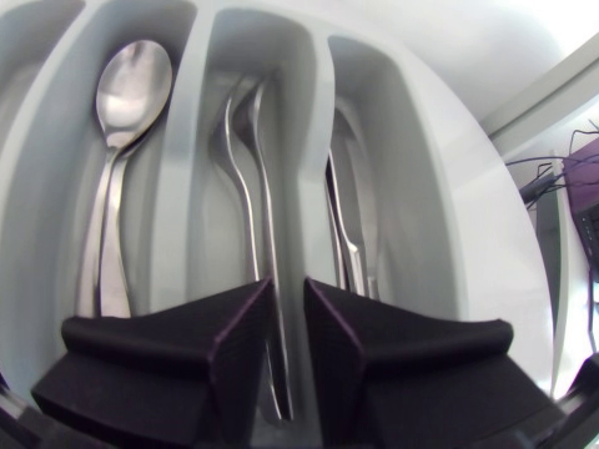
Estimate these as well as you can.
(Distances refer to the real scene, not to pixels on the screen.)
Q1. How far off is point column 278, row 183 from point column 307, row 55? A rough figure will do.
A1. 7 cm

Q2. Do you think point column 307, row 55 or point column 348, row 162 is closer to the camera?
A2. Point column 307, row 55

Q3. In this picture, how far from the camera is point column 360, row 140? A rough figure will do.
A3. 18 cm

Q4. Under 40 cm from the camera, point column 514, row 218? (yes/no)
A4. Yes

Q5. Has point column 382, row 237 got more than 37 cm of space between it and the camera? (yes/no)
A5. No

